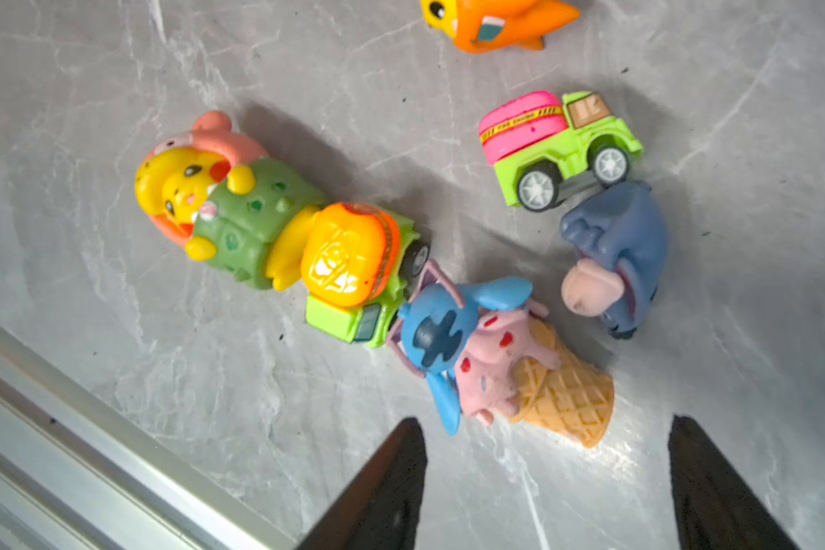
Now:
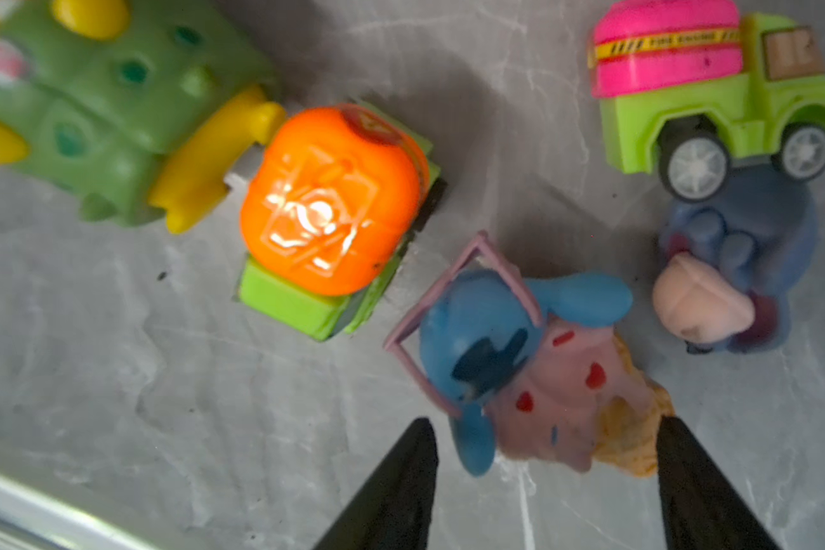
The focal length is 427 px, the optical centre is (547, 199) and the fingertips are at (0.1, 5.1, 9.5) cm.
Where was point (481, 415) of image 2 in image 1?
[442, 378]
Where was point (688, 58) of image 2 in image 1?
[522, 130]
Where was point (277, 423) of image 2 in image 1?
[348, 439]
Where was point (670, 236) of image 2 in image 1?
[574, 249]
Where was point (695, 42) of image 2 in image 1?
[523, 121]
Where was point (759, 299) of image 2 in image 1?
[620, 272]
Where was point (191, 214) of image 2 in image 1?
[286, 279]
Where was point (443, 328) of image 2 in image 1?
[407, 316]
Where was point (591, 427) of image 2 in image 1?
[508, 376]
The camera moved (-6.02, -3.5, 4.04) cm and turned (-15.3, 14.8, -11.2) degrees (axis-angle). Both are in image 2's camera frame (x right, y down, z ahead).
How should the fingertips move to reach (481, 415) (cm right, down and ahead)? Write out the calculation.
In image 1: (442, 378)
Lens distortion: small
With the camera's turn undone = (442, 378) rotated by (15.3, -14.8, 11.2) degrees = (302, 232)
Disparity in y = 232 − 415 = -183 px
Pixels from centre = 232 − 199 = 33 px
Depth = (focal length × move down − pixels from centre × move ahead) ÷ disparity = (427 × (-3.5) − 33 × 4.04) ÷ (-183) = (-1494.5 − 133.32) ÷ (-183) = -1627.82 ÷ (-183) = 8.9 cm
Right of the camera ≈ -1.4 cm
Down from the camera ≈ 4.2 cm
From the fingertips = (right, down, depth) − fingertips = (-1.4, 4.2, 8.9) − (0.1, 5.1, 9.5) = (-1.5, -0.9, -0.6) cm
Is that point where the fingertips would close? maybe
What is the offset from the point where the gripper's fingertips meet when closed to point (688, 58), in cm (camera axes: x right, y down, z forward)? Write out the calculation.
In image 1: (522, 130)
Lens distortion: small
With the camera's turn undone = (522, 130) rotated by (15.3, -14.8, 11.2) degrees = (428, -18)
Disparity in x = 428 − 688 = -260 px
Pixels from centre = 428 − 547 = -119 px
Depth = (focal length × move right − pixels from centre × move ahead) ÷ disparity = (427 × (-6.02) − (-119) × 4.04) ÷ (-260) = (-2570.54 − (-480.76)) ÷ (-260) = -2089.78 ÷ (-260) = 8.0 cm
Right of the camera ≈ 2.7 cm
Down from the camera ≈ -2.5 cm
From the fingertips = (right, down, depth) − fingertips = (2.7, -2.5, 8.0) − (0.1, 5.1, 9.5) = (2.6, -7.6, -1.5) cm
Is that point where the fingertips would close? no
